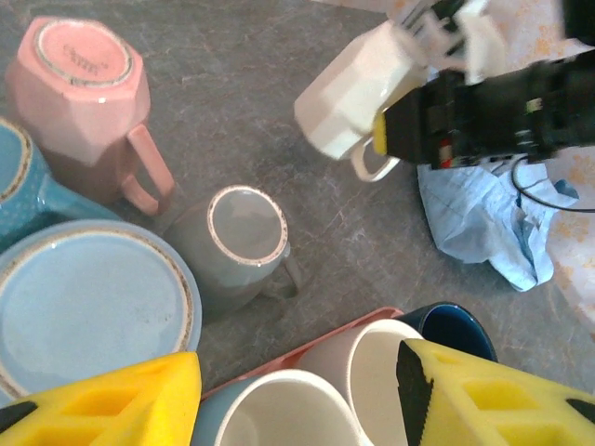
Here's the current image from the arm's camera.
(1) If this image were projected onto a see-through screen, is the upside-down pink mug at <80, 93> on the left or right for viewers on the projector's side?
Solution: left
(2) If the arm adds an item to the right end of the row formed by the upside-down grey mug at <243, 242> and the white faceted ceramic mug at <348, 88>, which one does it go next to, the upside-down grey mug at <243, 242> or the white faceted ceramic mug at <348, 88>?
Solution: the white faceted ceramic mug
(3) To shift the view from the upside-down grey mug at <243, 242> toward the upside-down pink mug at <80, 93>, should the camera pan left or right?
Solution: left
(4) Would telling the robot to swing its gripper leftward in the camera frame send it toward it or away from it, with respect to the white faceted ceramic mug at <348, 88>?
Solution: away from it
